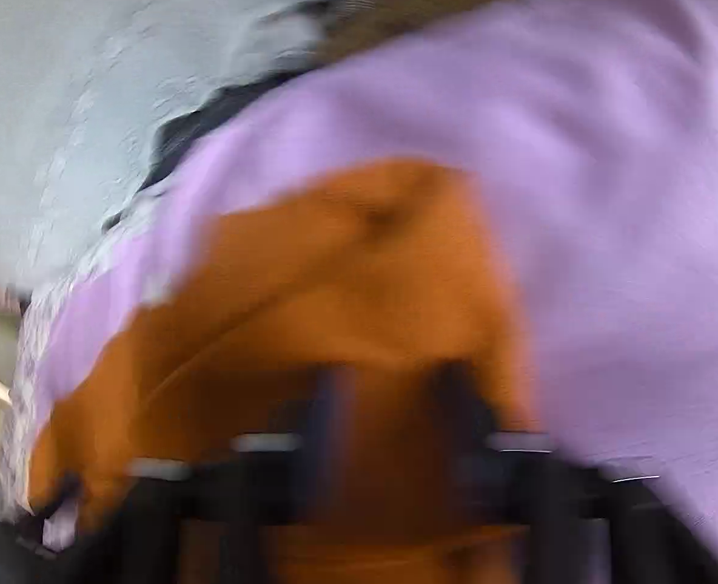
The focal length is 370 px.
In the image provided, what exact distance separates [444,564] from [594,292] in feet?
0.302

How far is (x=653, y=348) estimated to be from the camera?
0.275ft

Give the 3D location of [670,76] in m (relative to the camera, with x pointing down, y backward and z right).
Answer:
(-0.081, -0.086, 0.115)

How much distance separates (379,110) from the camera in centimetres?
16.9

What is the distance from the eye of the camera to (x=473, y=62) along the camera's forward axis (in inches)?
5.90

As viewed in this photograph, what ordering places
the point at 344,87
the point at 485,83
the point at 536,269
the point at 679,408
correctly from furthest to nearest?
the point at 344,87
the point at 485,83
the point at 536,269
the point at 679,408

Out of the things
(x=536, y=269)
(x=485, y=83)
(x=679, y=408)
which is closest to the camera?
(x=679, y=408)

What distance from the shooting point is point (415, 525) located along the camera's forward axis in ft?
0.291

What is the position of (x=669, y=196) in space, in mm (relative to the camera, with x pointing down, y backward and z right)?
(-30, -86, 98)

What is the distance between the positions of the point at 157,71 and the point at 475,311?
480 millimetres

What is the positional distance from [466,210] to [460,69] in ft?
0.273

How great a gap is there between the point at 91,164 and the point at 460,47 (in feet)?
1.868

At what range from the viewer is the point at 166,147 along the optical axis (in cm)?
46.1

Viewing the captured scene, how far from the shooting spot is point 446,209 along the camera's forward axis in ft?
0.400

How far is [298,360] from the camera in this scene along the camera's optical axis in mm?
120

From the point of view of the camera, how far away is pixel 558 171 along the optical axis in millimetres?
112

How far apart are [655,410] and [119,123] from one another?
61.3 centimetres

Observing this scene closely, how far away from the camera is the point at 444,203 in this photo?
0.406ft

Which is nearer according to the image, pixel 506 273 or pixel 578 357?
pixel 578 357

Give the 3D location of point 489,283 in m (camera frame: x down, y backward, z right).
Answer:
(-0.002, -0.112, 0.041)

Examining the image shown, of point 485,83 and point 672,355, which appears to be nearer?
point 672,355

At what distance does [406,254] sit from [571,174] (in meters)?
0.065

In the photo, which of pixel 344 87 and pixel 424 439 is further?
pixel 344 87
